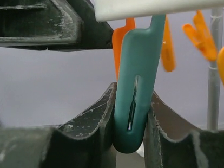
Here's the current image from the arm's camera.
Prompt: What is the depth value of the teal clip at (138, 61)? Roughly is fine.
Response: The teal clip at (138, 61) is at a depth of 9 cm.

